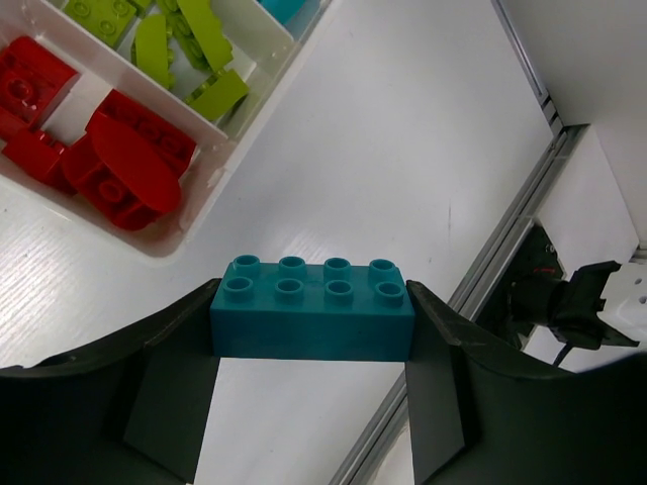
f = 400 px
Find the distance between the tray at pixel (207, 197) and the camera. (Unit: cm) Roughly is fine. 23
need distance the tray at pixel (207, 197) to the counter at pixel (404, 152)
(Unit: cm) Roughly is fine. 25
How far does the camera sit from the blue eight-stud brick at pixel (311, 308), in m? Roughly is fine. 0.12
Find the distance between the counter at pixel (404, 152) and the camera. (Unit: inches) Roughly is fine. 17
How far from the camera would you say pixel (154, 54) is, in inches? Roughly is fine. 10
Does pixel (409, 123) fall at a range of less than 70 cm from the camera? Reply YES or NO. YES.
